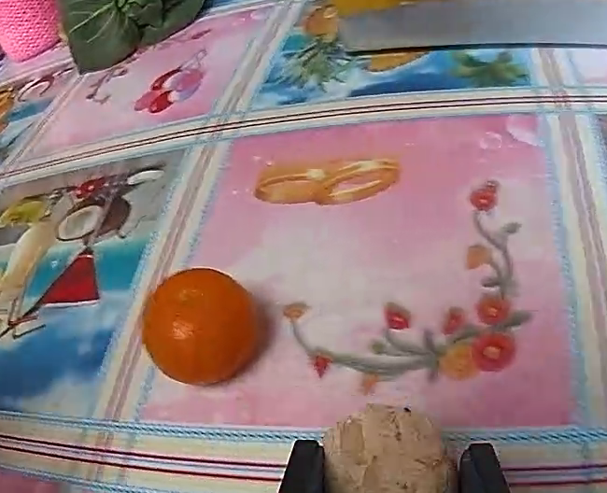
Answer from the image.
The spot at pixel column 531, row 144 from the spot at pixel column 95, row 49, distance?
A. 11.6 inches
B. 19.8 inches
A
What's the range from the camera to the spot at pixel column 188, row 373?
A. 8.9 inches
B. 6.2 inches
B
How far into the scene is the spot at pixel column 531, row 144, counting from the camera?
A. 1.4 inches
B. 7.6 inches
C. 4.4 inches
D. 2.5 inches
B
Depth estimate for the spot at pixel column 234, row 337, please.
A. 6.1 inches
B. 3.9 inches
A
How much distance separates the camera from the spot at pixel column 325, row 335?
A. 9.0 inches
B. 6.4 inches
B
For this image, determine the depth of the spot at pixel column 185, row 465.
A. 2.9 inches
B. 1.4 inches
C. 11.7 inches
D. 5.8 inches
D
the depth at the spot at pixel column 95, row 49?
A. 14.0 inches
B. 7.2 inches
A
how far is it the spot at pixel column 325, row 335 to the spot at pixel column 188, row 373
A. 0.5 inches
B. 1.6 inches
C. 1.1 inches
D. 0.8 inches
B
